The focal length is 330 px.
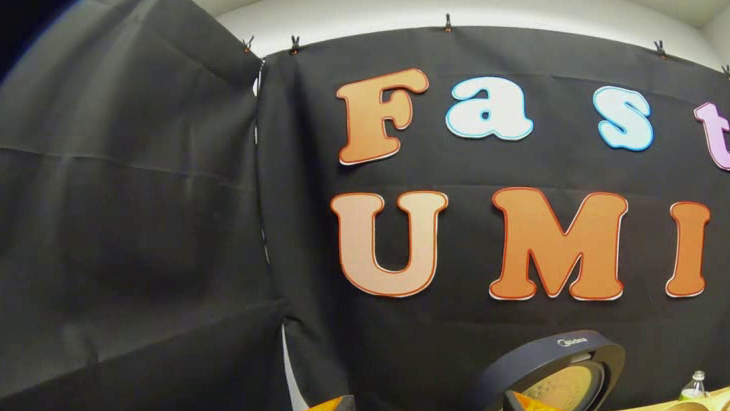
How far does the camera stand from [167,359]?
0.502m

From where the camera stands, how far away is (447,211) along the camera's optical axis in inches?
31.68

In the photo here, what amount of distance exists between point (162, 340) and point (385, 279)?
60.3 centimetres

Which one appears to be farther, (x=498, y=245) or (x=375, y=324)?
(x=375, y=324)

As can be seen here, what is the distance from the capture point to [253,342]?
78.1 cm

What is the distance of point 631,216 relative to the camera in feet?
2.061

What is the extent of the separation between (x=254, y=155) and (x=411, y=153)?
517 millimetres

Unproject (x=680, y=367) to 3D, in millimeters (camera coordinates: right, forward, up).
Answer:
(924, 468, -502)

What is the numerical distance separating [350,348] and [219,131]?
2.814ft

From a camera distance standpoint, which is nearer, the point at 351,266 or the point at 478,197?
the point at 478,197

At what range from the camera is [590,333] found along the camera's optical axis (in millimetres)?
256

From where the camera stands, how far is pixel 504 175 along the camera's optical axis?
769mm

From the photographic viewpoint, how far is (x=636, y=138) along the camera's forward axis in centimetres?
65.3

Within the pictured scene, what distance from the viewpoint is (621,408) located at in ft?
1.696

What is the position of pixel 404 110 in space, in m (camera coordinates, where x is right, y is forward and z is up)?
(0.103, 0.891, 0.317)

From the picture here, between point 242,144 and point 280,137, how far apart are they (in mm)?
130

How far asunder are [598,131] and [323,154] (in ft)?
2.631

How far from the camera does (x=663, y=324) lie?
1.748 feet

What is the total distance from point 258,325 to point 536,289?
77.1cm

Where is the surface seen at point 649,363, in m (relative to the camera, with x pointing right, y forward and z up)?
(0.794, 0.521, -0.474)
